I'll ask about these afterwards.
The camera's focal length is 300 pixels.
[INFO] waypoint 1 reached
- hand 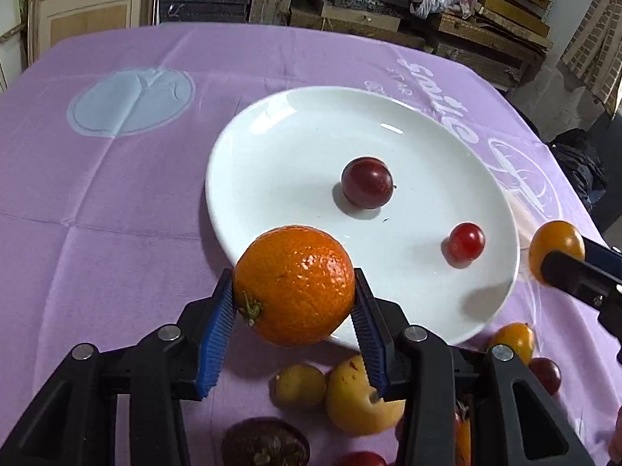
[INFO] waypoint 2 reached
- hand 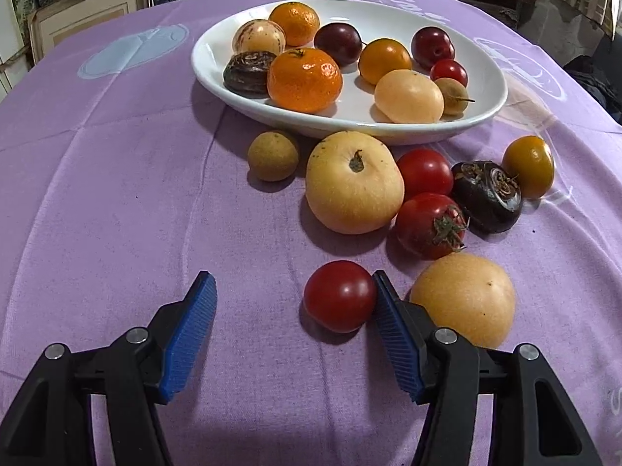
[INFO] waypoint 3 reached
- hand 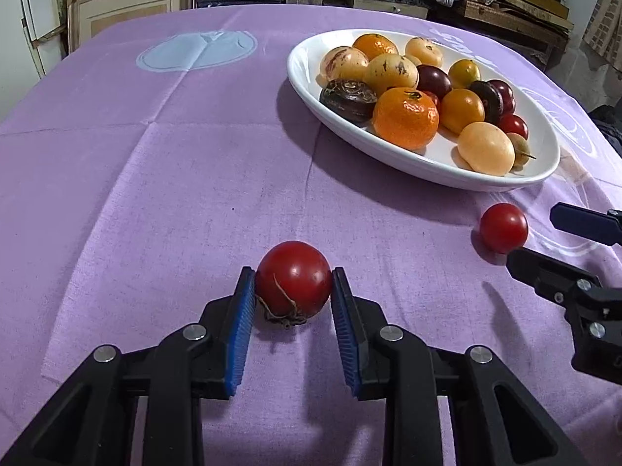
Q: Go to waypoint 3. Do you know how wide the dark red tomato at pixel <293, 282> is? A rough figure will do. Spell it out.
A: Three centimetres.
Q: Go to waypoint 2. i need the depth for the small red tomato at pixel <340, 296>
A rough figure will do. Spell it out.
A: Ten centimetres.
